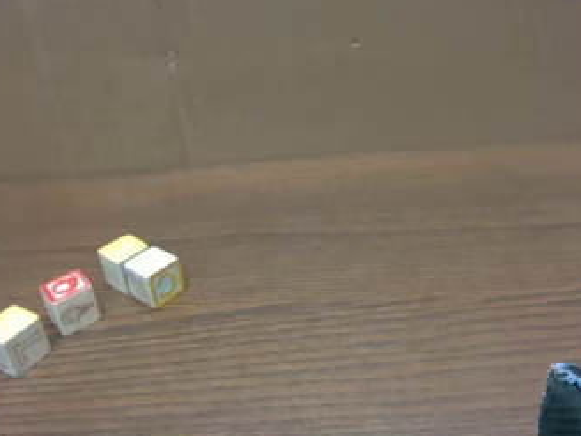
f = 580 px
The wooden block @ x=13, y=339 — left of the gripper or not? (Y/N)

Y

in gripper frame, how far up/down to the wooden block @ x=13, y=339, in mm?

172 mm down

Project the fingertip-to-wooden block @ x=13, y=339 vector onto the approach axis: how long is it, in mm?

Roughly 219 mm

